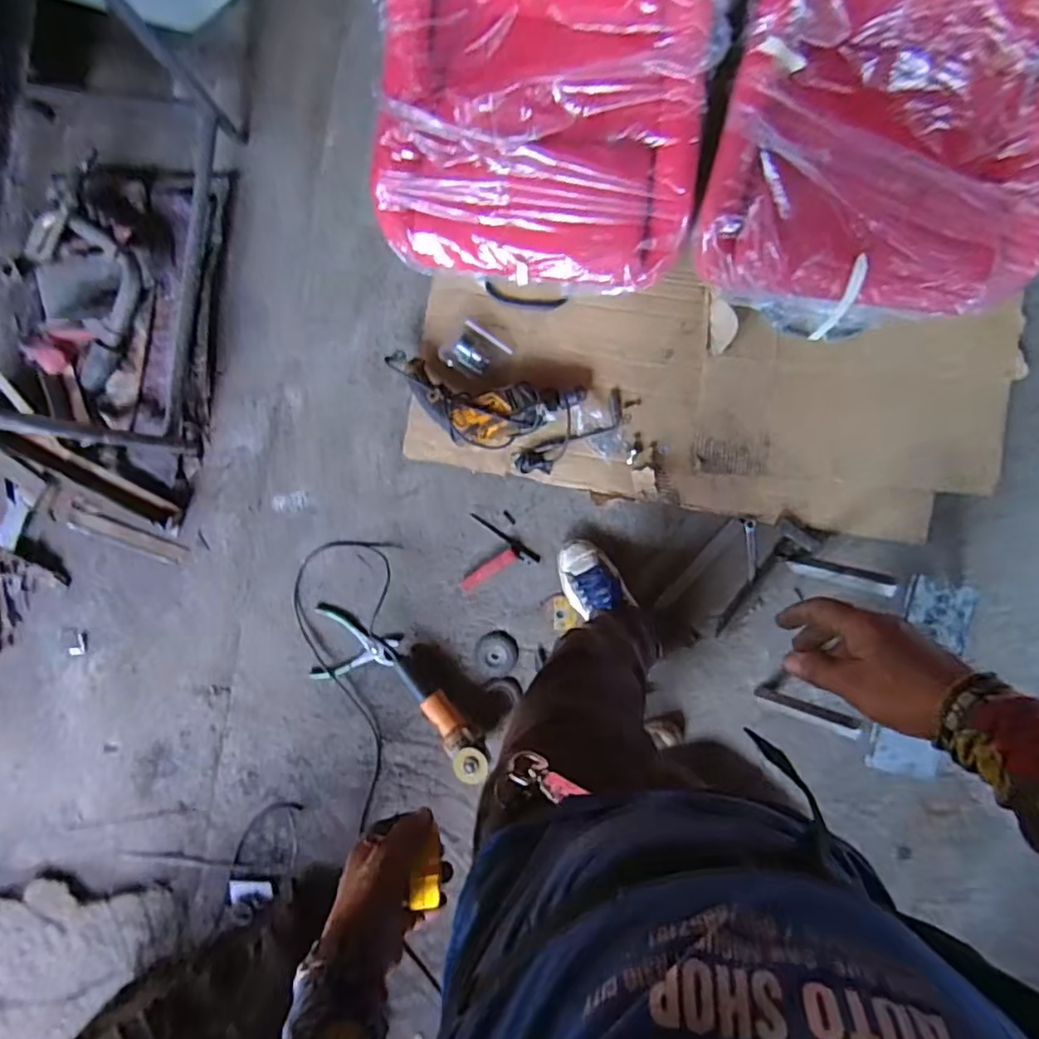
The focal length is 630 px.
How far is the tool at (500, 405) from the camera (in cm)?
120.0
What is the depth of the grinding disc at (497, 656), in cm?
123.0
